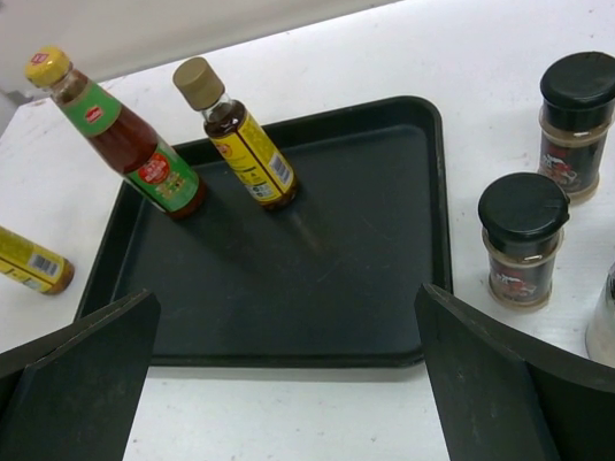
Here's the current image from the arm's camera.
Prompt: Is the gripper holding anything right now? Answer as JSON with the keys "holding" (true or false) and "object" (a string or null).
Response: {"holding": false, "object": null}

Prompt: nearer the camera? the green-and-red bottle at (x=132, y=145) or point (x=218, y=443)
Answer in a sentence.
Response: Between the green-and-red bottle at (x=132, y=145) and point (x=218, y=443), the one that comes first in depth is point (x=218, y=443).

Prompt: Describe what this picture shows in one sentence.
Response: An open gripper is over a white surface with a black tray holding two sauce bottles, with another yellow-labelled bottle to the left and black-lidded seasoning jars to the right.

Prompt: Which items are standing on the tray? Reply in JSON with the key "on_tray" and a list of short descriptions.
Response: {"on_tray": ["sauce bottle with green labels and a yellow cap", "small dark bottle with a yellow label and a tan cap"]}

